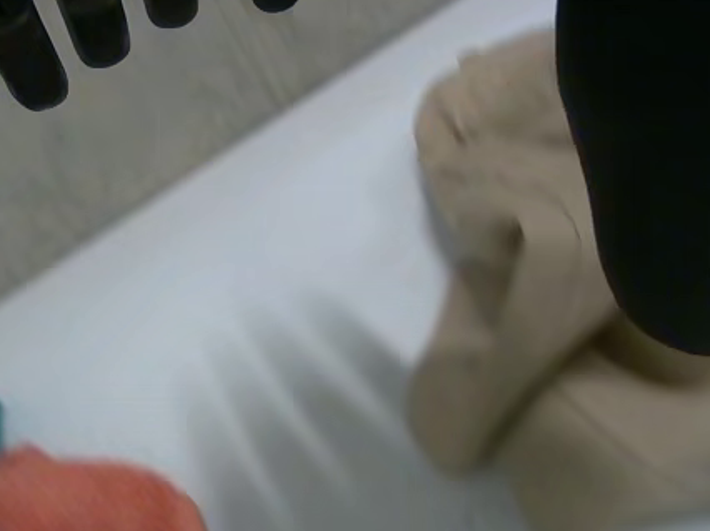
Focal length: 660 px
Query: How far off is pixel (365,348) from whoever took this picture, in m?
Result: 0.284
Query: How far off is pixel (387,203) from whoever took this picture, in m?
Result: 0.384
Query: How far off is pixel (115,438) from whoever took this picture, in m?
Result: 0.314
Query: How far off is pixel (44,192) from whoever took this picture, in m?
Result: 0.593
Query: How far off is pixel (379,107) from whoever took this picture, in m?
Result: 0.531
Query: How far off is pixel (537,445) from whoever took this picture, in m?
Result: 0.200
